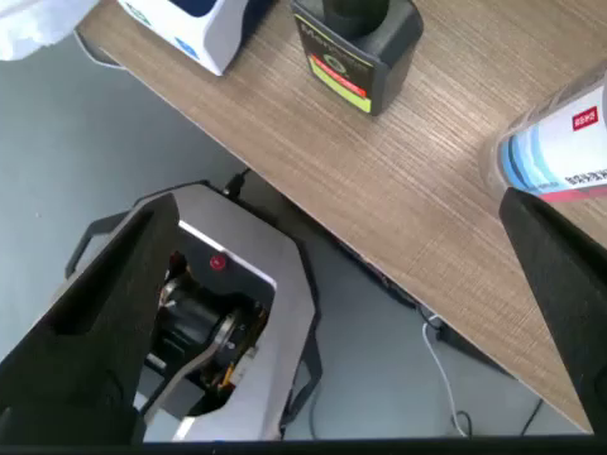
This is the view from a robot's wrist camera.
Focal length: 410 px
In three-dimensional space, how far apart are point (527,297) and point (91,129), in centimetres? 103.3
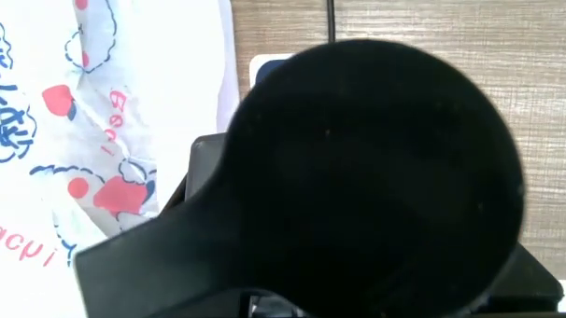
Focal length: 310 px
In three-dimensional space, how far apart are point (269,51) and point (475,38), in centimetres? 15.0
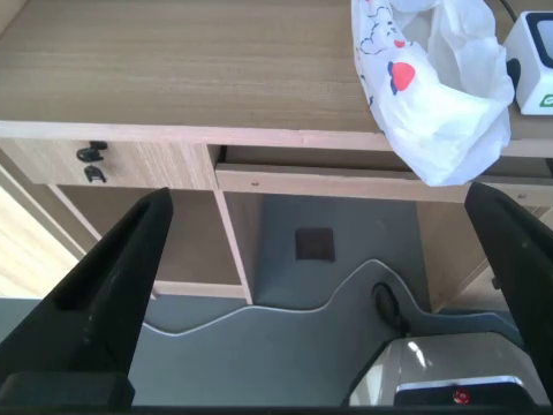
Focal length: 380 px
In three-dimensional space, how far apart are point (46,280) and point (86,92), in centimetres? 53.5
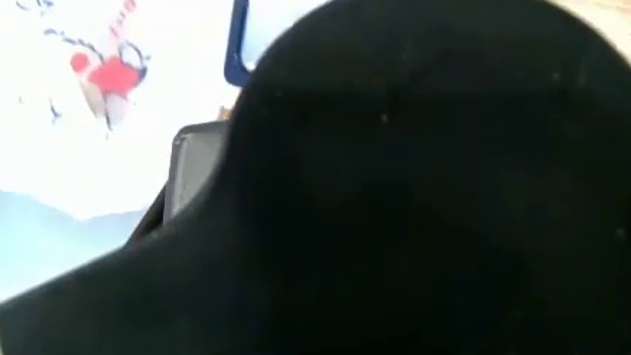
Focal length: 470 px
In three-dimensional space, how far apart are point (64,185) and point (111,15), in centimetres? 15.0
